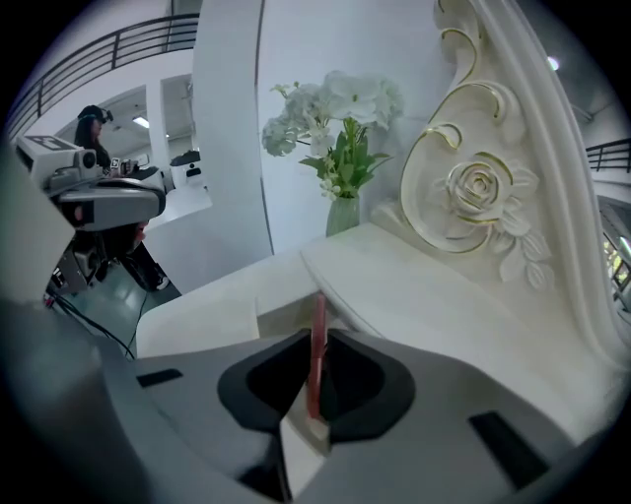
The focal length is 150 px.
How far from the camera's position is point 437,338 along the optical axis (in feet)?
0.288

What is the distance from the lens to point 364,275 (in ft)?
0.466

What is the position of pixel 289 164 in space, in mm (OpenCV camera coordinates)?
(-85, -287, 428)

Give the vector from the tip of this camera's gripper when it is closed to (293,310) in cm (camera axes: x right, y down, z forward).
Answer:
(-1.7, 0.7, 4.6)

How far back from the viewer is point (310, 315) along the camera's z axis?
17.8 cm

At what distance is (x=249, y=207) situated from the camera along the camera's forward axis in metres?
0.673

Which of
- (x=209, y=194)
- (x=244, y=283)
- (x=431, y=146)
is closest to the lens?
(x=431, y=146)

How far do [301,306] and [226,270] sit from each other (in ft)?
2.582

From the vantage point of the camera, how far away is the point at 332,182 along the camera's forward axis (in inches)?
5.99

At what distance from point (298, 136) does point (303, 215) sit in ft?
1.153

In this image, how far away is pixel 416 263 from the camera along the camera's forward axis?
0.155 meters

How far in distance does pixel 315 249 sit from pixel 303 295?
5.4 centimetres

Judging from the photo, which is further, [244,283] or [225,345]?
[244,283]

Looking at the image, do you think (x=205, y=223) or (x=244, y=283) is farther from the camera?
(x=205, y=223)

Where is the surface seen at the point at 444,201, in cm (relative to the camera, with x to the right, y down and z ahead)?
(13.5, -5.7, 12.4)

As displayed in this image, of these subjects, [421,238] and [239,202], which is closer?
[421,238]

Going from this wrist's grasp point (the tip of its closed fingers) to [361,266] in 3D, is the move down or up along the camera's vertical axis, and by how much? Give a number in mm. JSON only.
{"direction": "up", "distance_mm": 41}

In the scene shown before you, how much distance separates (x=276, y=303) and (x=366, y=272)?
0.310 feet

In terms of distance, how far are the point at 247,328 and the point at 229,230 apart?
63.5 centimetres

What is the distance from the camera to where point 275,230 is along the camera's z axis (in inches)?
29.25

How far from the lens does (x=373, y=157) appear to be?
17.0 cm

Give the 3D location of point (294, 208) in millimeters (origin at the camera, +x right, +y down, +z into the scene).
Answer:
(-76, -163, 503)

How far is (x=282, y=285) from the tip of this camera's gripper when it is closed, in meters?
0.068

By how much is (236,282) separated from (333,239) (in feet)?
0.603

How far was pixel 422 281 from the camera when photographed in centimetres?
13.5

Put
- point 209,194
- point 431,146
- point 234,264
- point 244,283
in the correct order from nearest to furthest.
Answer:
point 431,146 < point 244,283 < point 209,194 < point 234,264

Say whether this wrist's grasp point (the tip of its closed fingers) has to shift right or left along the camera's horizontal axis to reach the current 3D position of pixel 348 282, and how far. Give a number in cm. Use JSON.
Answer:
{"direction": "right", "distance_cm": 3.7}
